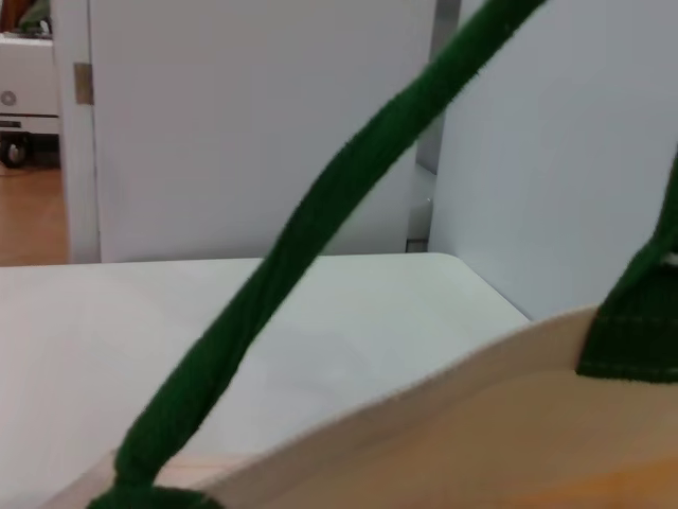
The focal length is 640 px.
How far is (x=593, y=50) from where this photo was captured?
0.56 m

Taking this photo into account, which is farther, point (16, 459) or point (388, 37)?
point (388, 37)

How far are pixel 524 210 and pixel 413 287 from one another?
0.14 m

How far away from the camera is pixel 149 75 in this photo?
0.70 meters

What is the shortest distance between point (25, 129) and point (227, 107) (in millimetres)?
2500

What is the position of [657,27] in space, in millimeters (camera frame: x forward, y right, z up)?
(490, 236, 173)

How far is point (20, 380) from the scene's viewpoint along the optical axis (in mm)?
492

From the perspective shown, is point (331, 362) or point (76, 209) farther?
point (76, 209)

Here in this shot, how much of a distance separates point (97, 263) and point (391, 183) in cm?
36.9

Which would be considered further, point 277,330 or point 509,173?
point 509,173

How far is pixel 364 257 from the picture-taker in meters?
0.79

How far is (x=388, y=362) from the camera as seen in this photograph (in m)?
0.56

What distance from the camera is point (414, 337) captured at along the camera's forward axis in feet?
1.98

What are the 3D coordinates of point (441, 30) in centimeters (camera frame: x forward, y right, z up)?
(78.3, 11.5, 27.4)

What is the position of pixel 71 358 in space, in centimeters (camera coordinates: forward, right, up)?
(52.5, -22.3, -8.3)

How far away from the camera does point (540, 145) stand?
0.64m

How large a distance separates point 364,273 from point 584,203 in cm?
25.6

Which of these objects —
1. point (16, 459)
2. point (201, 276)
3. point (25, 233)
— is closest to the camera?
point (16, 459)

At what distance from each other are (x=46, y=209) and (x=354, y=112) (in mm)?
2081

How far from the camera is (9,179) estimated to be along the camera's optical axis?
2817 millimetres

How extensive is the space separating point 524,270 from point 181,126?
0.41 metres

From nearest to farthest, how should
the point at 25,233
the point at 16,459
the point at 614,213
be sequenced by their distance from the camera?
the point at 16,459 < the point at 614,213 < the point at 25,233

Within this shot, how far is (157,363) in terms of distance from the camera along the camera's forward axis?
0.53 m
